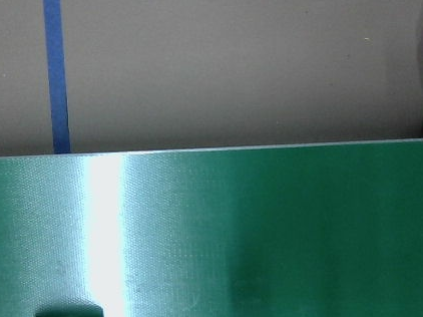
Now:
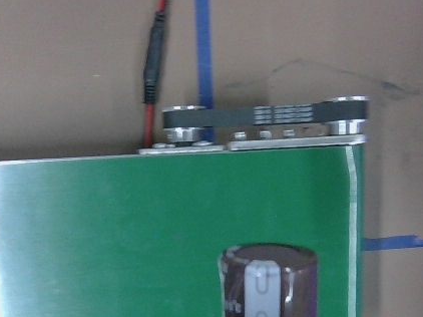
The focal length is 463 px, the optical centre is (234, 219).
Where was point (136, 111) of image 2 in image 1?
[418, 85]
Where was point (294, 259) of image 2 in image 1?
moved
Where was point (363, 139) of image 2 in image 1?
out of view
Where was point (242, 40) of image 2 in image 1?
out of view
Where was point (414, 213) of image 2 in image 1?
out of view
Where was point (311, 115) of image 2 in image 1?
out of view
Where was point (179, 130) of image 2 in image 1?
out of view
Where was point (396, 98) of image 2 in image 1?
out of view
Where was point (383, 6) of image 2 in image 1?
out of view
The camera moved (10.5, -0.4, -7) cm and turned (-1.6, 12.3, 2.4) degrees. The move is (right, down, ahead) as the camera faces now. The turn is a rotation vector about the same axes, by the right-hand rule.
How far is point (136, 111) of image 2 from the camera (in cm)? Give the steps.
Same point in image 1: (418, 85)
Lens distortion: small
With the camera's turn undone = (418, 85) rotated by (1.6, -12.3, -2.4) degrees = (306, 74)
Disparity in x = 306 - 136 = 170 px
Pixels from centre = 306 - 234 = 72 px
Depth = (focal length * move right - pixels from centre * move ahead) / disparity = (463 * 10.5 - 72 * (-7)) / 170 = (4861.5 - (-504)) / 170 = 5365.5 / 170 = 31.6 cm
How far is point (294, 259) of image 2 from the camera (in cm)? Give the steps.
Same point in image 1: it moved, so can't triangulate
Depth ≈ 13.8 cm
